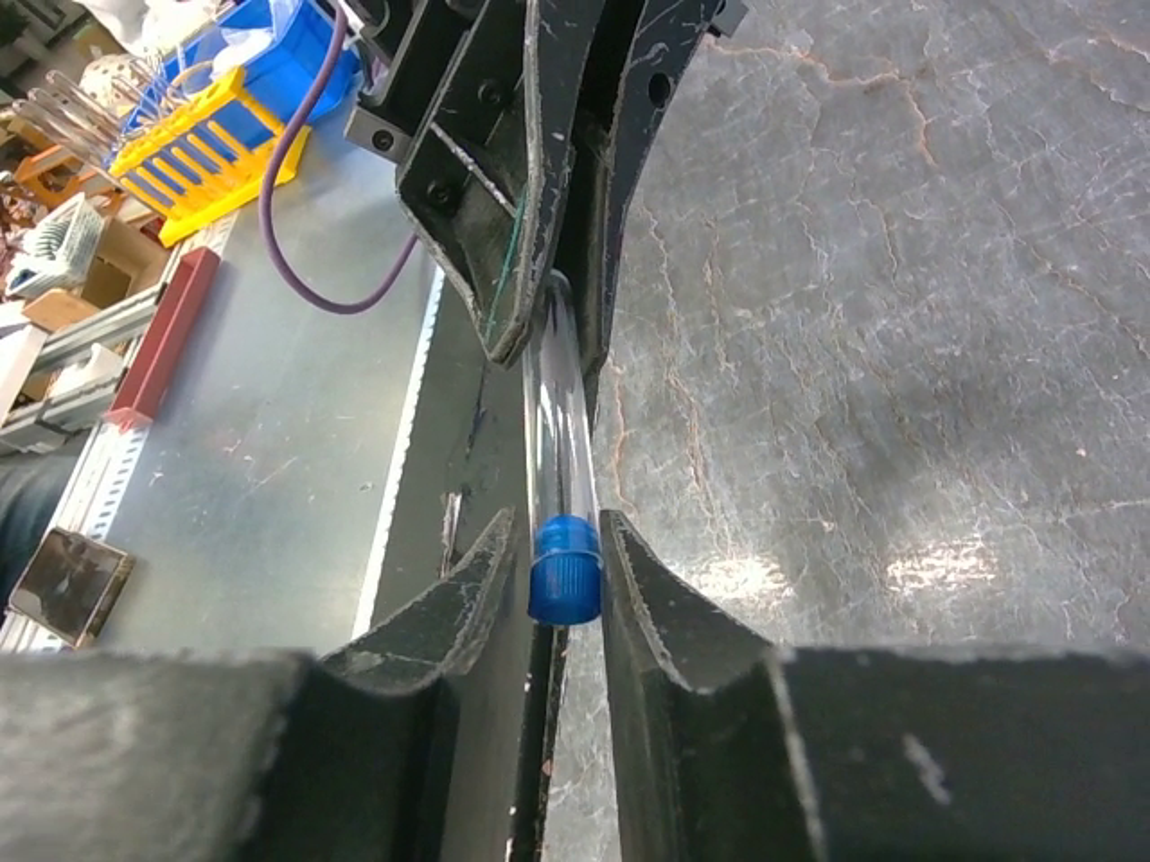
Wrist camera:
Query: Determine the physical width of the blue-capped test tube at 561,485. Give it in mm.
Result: Roughly 12mm
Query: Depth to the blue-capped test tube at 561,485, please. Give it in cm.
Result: Roughly 13.3cm
